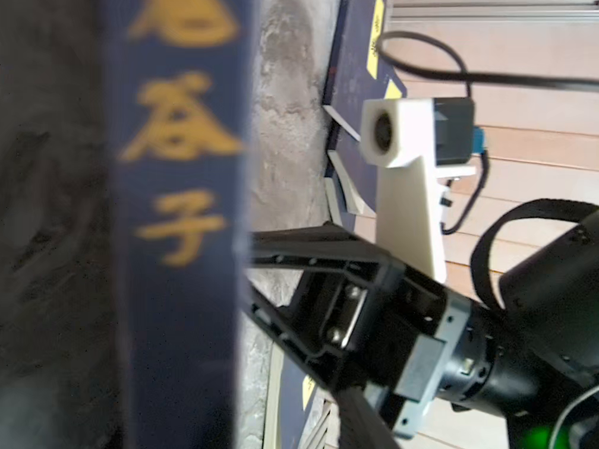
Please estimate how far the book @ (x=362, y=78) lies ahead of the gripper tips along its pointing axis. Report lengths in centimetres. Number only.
36.8
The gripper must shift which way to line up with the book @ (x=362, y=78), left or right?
right
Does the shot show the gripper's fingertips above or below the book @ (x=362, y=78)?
below
